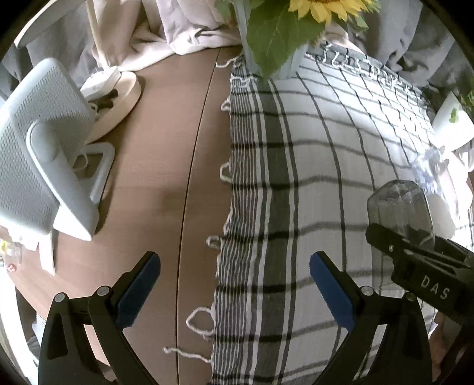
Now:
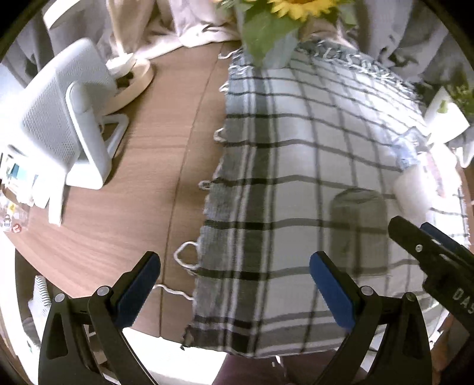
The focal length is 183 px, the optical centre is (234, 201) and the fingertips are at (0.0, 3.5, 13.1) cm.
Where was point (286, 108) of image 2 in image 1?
[301, 131]
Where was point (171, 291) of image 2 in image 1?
[187, 355]
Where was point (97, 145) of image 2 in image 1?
[76, 195]
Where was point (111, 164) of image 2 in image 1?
[98, 212]
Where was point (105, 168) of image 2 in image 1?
[91, 220]
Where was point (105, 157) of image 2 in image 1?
[89, 206]
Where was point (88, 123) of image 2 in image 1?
[60, 172]
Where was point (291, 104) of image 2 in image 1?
[306, 124]
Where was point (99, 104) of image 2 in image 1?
[73, 141]
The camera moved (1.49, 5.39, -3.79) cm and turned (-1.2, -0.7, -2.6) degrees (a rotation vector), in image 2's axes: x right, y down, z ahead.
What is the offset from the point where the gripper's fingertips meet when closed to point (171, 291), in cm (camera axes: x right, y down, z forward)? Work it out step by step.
Same point in image 1: (187, 355)
Lens distortion: too large to triangulate
Depth ~ 17.7 cm
Right of the camera ~ -7.1 cm
Down from the camera ~ 10.1 cm
Offset = (right, down, depth) - fingertips = (-7.1, 10.1, 17.7) - (0.0, 3.5, 13.1) = (-7.1, 6.6, 4.6) cm
Would closing now pinch that exact spot? no
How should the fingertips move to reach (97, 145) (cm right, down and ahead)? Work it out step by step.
Same point in image 1: (76, 195)
Lens distortion: too large to triangulate
Depth ~ 16.9 cm
Right of the camera ~ -16.9 cm
Down from the camera ~ -6.8 cm
Offset = (right, down, depth) - fingertips = (-16.9, -6.8, 16.9) - (0.0, 3.5, 13.1) = (-16.9, -10.3, 3.8) cm
Would closing now pinch that exact spot? no
